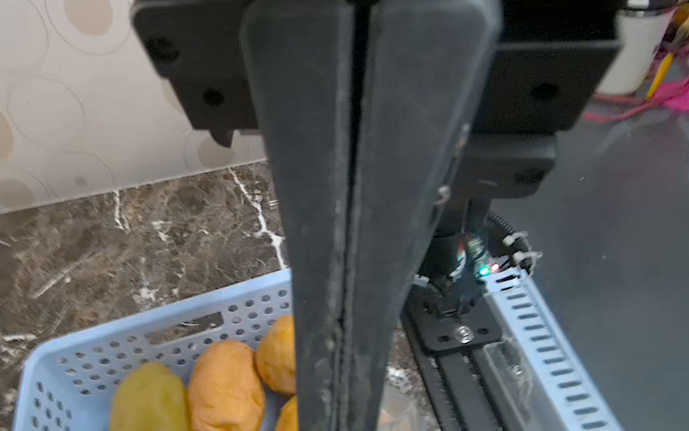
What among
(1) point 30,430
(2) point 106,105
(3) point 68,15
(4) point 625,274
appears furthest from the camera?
(2) point 106,105

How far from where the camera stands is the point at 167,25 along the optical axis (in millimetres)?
95

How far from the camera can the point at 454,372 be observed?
0.405 metres

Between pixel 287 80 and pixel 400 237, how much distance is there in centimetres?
3.4

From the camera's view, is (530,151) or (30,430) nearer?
(530,151)

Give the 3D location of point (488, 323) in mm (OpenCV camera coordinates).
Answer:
(127, 94, 432)

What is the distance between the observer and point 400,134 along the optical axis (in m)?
0.083

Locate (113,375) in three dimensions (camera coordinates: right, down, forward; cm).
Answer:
(-20.7, 13.4, 36.5)

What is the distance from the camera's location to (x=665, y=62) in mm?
697

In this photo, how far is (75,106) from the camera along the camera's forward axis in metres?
0.613

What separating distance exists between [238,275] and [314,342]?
0.430m

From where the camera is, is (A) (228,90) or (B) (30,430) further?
(B) (30,430)

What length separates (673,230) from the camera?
51.8 cm

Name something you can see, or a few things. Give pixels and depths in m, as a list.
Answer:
- potatoes [226,396]: 0.334 m
- blue basket [51,414]: 0.323 m

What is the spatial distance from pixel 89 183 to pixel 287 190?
2.370 ft

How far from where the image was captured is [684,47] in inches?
28.58

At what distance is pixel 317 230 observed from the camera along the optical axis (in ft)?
0.271

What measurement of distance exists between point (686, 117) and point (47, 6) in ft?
2.687
